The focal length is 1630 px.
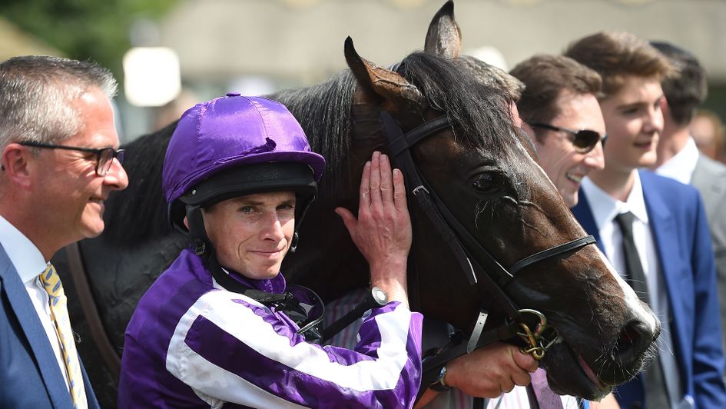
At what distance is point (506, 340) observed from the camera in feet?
17.6

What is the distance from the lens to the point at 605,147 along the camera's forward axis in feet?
29.5

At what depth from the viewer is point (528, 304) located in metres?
5.23

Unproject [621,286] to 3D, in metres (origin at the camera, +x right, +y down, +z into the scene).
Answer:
(0.81, 0.26, 5.11)

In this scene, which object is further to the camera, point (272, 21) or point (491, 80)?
point (272, 21)

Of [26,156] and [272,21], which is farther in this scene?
[272,21]

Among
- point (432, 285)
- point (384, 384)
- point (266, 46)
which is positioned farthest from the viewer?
point (266, 46)

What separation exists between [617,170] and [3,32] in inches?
492

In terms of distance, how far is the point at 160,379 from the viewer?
176 inches

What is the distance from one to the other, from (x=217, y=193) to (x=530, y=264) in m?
1.14

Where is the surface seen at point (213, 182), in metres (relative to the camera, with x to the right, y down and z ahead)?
(-0.42, -0.06, 4.62)

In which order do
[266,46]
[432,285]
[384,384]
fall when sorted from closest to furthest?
1. [384,384]
2. [432,285]
3. [266,46]

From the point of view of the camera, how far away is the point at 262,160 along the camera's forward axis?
183 inches

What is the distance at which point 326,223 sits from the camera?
5.64m

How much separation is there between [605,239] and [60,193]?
13.4ft

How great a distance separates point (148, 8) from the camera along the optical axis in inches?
1708

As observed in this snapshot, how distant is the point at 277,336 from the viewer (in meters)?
4.37

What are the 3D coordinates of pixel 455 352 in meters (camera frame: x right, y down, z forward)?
(0.30, 0.49, 5.37)

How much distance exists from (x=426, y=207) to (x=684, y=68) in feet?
22.1

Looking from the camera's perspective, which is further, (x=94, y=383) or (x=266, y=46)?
(x=266, y=46)

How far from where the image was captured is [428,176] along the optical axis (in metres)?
5.36

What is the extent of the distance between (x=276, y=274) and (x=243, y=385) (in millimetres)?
592

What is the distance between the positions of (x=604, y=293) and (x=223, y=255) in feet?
3.95
